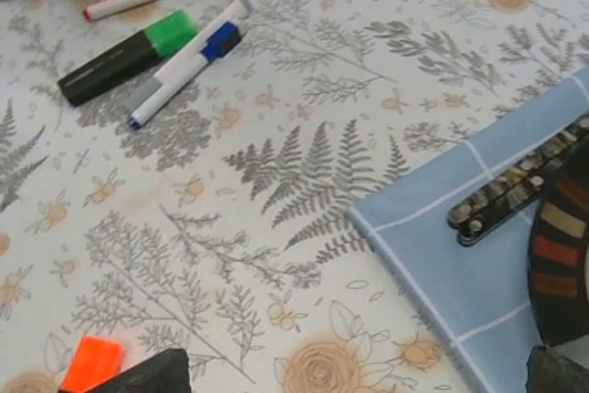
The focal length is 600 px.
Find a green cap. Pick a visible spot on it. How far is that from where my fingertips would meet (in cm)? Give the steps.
Where the fingertips would meet: at (357, 364), depth ≈ 14.9 cm
Green cap: at (173, 31), depth ≈ 42.6 cm
Forward = object depth - fingertip depth = 42.6 - 14.9 = 27.7 cm
Right of the fingertips ≈ -13.4 cm
Down from the fingertips ≈ -20.1 cm
Straight-line distance = √(forward² + right² + down²) = √(27.7² + (-13.4)² + (-20.1)²) = 36.8 cm
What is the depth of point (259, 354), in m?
0.339
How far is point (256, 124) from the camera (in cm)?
40.4
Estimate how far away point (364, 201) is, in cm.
36.1
